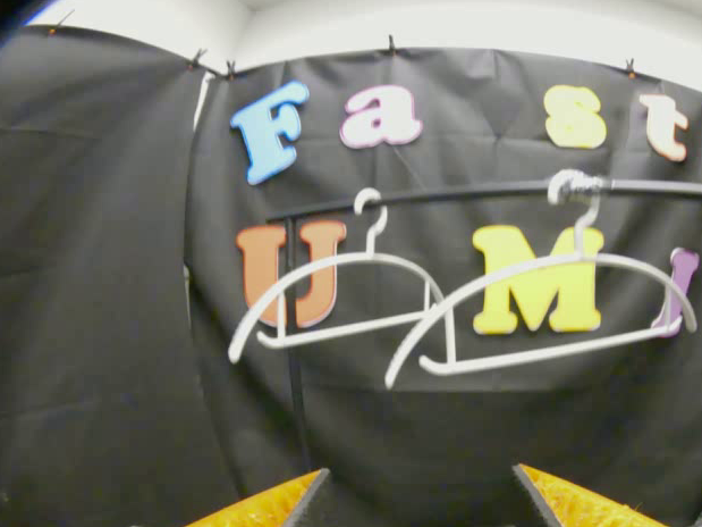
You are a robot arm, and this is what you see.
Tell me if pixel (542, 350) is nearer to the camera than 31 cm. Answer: Nope
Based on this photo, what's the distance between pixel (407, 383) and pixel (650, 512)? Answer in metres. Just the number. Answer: 0.959
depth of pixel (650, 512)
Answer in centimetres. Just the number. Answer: 53.8
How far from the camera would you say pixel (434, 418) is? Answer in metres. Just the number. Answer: 0.763
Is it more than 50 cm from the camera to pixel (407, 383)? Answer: Yep
